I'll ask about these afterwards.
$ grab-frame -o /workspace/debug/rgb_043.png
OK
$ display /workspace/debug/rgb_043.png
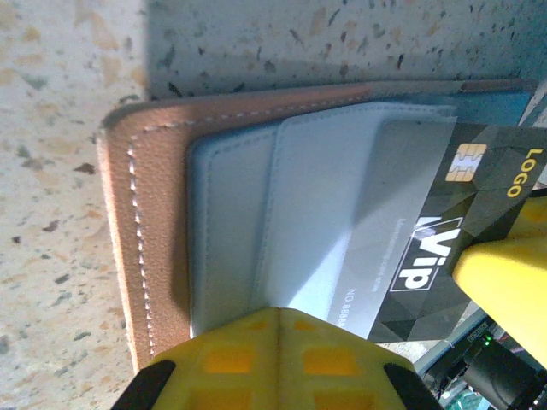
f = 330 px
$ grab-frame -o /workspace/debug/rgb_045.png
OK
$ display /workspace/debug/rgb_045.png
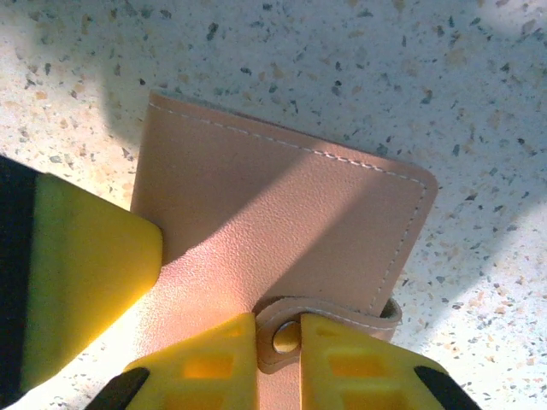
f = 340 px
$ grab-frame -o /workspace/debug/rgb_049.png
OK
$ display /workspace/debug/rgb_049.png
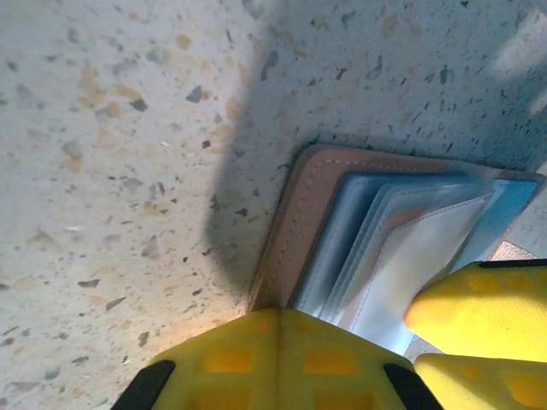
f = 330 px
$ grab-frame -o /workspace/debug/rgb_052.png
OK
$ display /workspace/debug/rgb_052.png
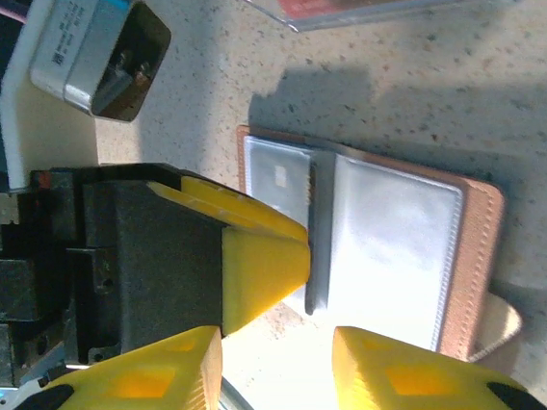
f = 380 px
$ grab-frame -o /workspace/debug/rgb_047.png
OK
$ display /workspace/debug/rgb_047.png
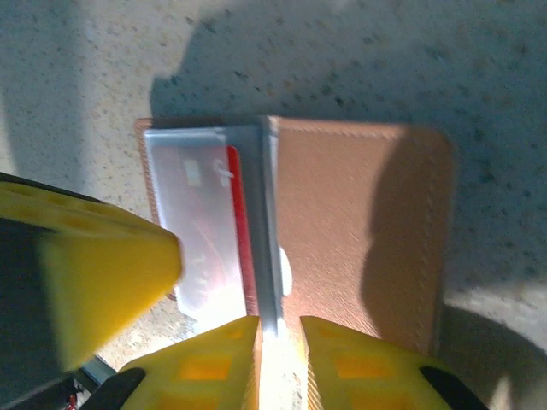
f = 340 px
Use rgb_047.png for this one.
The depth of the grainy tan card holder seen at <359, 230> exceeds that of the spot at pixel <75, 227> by 2.3 cm.
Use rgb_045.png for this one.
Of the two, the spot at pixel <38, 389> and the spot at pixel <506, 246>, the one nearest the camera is the spot at pixel <506, 246>.
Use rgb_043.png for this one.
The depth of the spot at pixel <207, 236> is 6.4 cm.
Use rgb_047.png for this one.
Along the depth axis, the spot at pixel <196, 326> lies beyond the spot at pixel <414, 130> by 10.8 cm.
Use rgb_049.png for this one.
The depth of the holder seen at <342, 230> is 8.2 cm.
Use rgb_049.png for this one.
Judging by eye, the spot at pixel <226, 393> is 5.8 cm from the camera.
